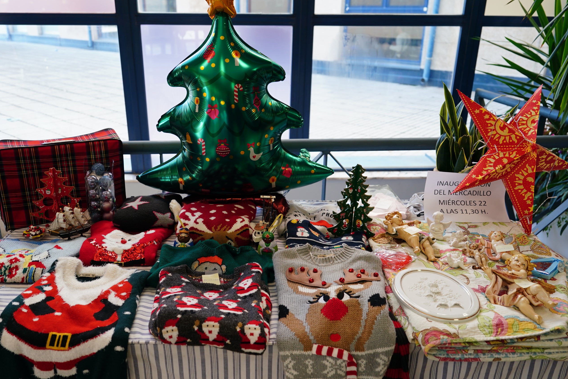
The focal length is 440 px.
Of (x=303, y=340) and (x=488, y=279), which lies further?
(x=488, y=279)

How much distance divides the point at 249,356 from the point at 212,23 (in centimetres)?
88

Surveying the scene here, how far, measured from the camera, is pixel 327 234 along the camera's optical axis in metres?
1.33

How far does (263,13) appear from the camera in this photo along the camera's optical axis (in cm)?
272

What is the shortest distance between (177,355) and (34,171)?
2.43ft

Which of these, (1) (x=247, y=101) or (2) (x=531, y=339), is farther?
(1) (x=247, y=101)

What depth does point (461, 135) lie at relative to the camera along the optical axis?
1485 mm

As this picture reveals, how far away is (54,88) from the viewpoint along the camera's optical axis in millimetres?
2892

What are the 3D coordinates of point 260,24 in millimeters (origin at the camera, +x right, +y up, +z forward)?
(-143, 1008, 2717)

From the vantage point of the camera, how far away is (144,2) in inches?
104

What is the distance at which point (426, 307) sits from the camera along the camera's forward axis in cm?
101

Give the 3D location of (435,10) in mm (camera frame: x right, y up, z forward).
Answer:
(954, 1125, 2851)

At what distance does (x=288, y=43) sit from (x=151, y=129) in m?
1.05

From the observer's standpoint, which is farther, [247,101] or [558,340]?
[247,101]

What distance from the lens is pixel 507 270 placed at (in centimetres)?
116

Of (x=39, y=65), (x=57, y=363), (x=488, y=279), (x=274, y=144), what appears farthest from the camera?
(x=39, y=65)

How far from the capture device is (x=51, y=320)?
950mm

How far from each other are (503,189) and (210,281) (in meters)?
0.95

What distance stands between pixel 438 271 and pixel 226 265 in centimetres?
54

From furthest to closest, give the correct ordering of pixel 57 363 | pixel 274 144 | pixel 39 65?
pixel 39 65 > pixel 274 144 > pixel 57 363

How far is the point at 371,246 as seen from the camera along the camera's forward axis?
128 centimetres

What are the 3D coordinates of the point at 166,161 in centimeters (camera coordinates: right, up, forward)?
(-37, 9, 138)

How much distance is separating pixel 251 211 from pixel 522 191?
0.79m
